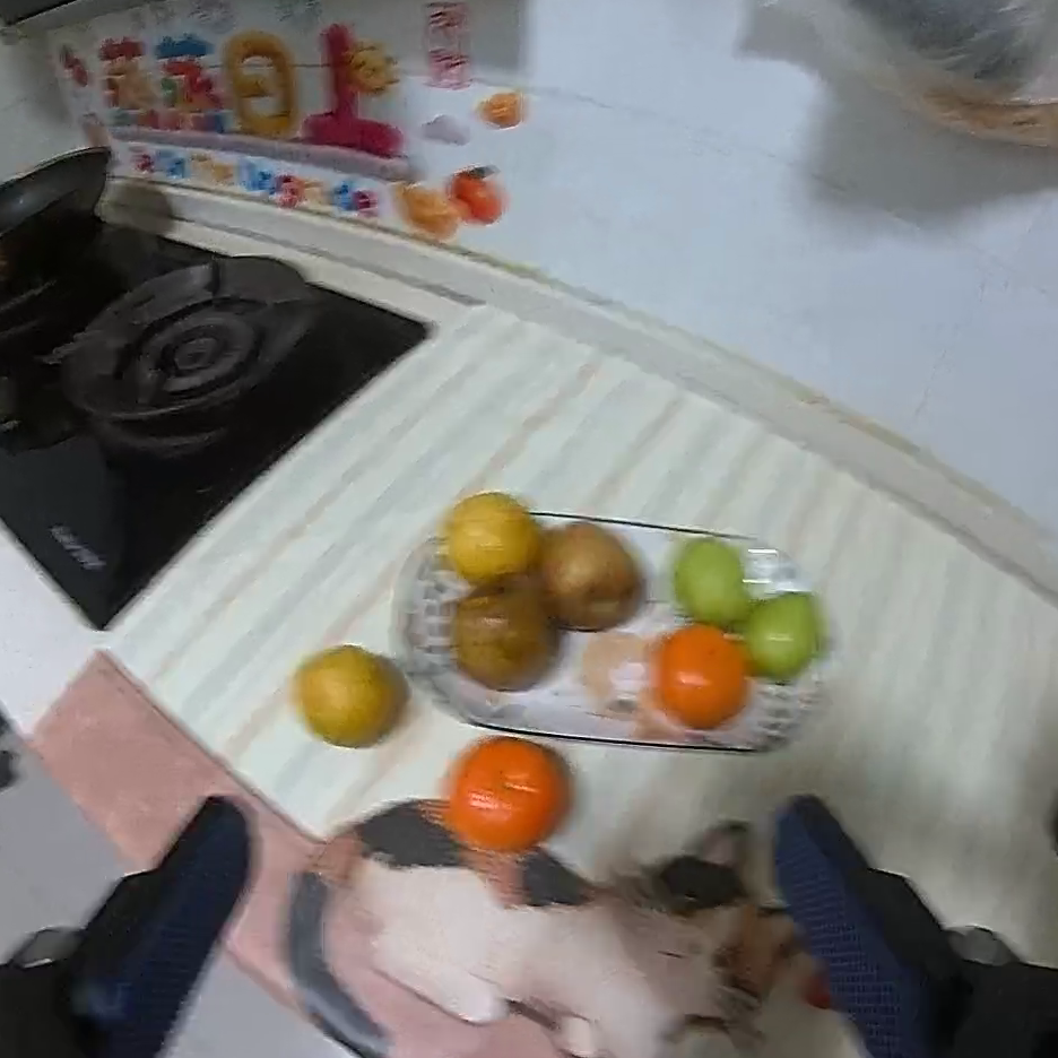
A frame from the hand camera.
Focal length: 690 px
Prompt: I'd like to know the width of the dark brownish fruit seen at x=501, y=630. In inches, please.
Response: About 2.3in across.

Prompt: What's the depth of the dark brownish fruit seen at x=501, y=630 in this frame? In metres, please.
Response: Somewhere near 0.381m.

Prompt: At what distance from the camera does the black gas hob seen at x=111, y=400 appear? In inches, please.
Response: Around 20.7in.

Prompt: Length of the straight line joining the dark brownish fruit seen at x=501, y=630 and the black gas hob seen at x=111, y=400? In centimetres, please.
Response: Somewhere around 42.7cm.

